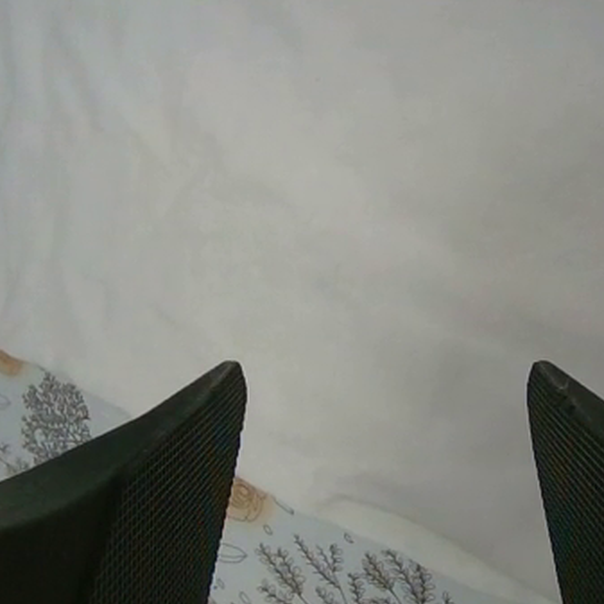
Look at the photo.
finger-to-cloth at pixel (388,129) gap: 10.9 centimetres
